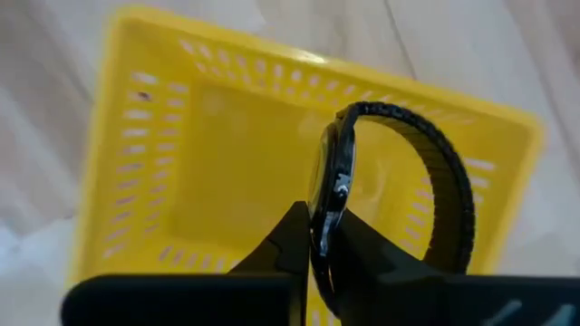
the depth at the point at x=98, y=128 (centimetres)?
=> 10cm.
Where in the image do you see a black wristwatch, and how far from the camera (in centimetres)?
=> x=454, y=192, 9cm
